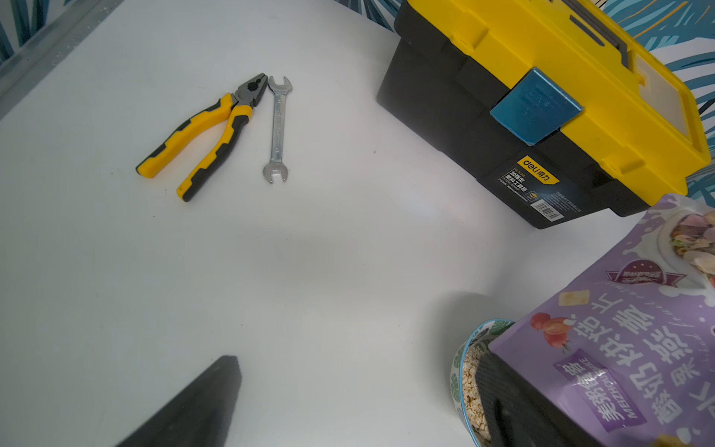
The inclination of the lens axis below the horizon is 61 degrees.
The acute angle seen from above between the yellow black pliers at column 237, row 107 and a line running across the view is 63 degrees.
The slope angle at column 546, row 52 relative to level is 76 degrees.
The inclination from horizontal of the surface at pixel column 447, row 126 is 84 degrees.
